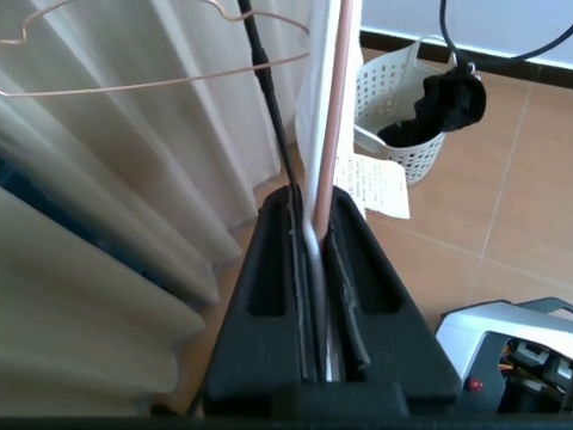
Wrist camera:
nearer item, point (186, 348) vs point (128, 204)	Point (128, 204).
dist point (137, 294) to point (128, 204)	0.8 feet.
point (137, 294) depth (from camera)	3.0 feet.
depth to point (484, 184)	4.7 feet.
lens-to-point (262, 129) distance	4.1 feet.
camera distance difference point (429, 289) vs point (34, 152)	2.4 feet.
